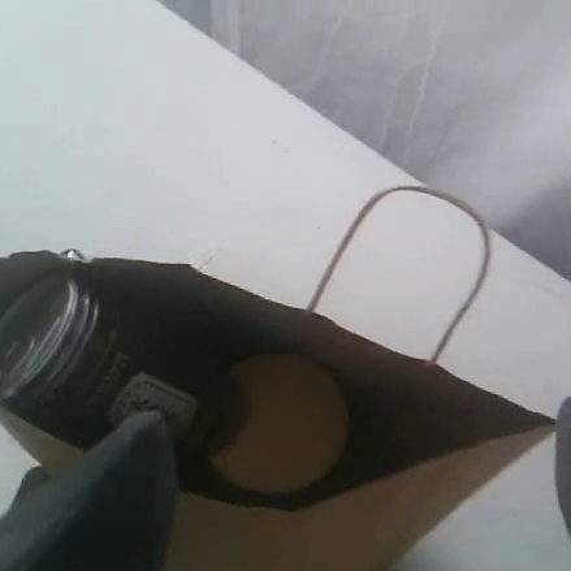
(1) whats the distance gripper tips -> the dark jar @ (74, 363)
Give it in cm. Answer in JSON.
Solution: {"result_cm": 22.3}
